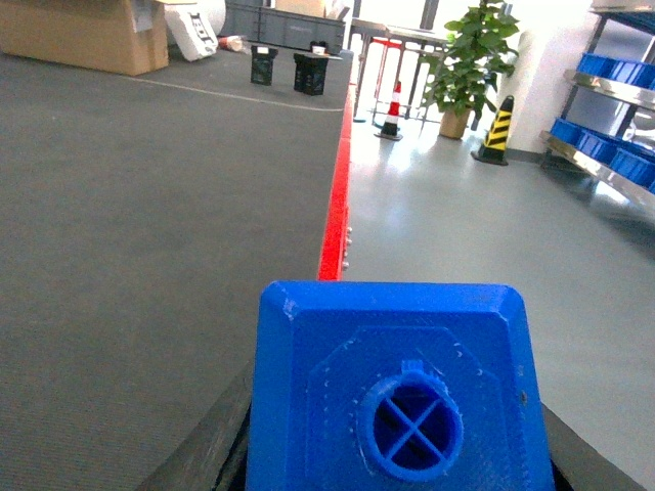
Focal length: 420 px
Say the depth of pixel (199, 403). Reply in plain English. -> The camera is separated from pixel (199, 403) by 0.351 m.
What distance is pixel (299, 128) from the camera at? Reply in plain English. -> The range from the camera to pixel (299, 128) is 1.136 m.
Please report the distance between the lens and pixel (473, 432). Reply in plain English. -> The z-distance from the camera to pixel (473, 432) is 0.063 m.
